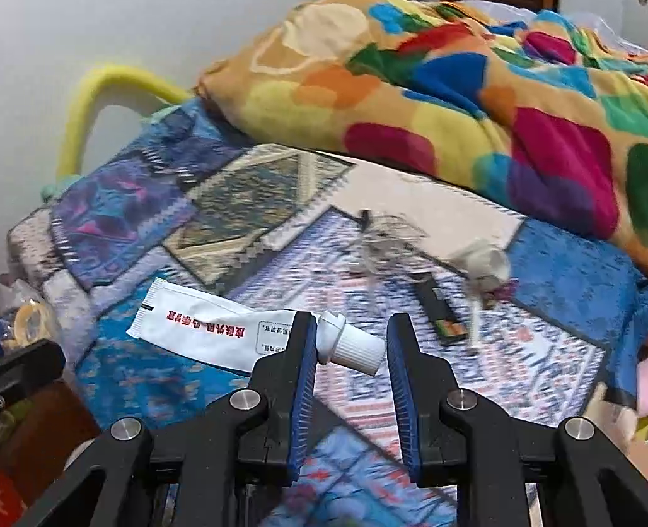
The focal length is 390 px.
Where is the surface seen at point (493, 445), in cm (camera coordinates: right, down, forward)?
(3.2, 3.6, 6.5)

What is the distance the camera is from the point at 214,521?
0.167ft

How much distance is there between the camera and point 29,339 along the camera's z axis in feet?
0.46

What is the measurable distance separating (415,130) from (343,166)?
0.11 meters

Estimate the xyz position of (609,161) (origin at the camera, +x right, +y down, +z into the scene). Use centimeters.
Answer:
(33.3, -11.2, 35.4)

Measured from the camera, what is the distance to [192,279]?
41.3 cm

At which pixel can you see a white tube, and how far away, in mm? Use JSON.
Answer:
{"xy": [231, 327], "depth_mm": 140}

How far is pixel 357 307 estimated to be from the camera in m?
0.35

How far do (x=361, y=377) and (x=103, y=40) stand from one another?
1.29m

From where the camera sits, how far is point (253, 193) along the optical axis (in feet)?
1.64

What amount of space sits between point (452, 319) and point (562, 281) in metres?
0.12

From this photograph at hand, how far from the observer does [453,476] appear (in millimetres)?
68

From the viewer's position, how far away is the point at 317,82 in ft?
1.92

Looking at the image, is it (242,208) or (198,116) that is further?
(198,116)

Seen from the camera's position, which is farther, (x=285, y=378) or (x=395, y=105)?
(x=395, y=105)

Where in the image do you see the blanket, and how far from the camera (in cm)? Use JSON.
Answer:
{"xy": [515, 108], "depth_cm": 42.2}

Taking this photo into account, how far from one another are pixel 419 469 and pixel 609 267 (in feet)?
1.16

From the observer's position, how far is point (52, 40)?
0.83 meters

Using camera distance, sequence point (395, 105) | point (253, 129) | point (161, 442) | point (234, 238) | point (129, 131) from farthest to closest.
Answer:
point (129, 131) → point (253, 129) → point (395, 105) → point (234, 238) → point (161, 442)
